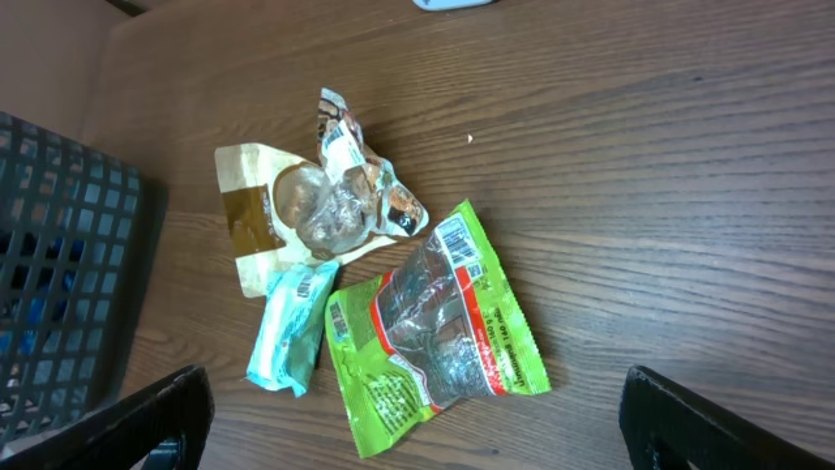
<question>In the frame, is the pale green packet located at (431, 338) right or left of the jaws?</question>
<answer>right</answer>
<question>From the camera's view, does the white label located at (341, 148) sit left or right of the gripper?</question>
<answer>left</answer>
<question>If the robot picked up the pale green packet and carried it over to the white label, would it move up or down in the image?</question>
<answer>up</answer>
